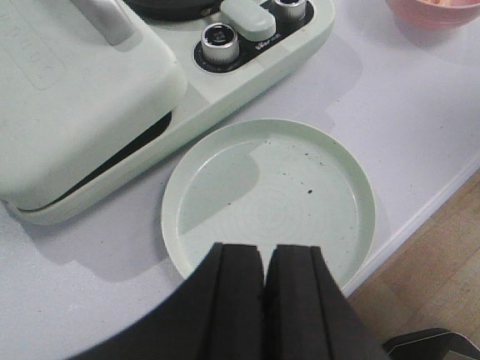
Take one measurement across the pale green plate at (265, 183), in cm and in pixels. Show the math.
Real size ≈ 18.5 cm
Opposite edges: (164, 194), (374, 207)
Size in pixels = √((374 − 164)² + (207 − 194)²) = 210 px
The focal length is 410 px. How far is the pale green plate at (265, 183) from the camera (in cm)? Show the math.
Distance from the camera = focal length × real size / size in pixels = 410 × 18.5 / 210 = 36.1 cm
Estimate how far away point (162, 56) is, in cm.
30.6
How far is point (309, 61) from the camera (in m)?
0.46
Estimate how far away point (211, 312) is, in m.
0.08
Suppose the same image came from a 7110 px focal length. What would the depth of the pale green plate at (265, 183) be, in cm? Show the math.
Distance from the camera = focal length × real size / size in pixels = 7110 × 18.5 / 210 = 626.4 cm
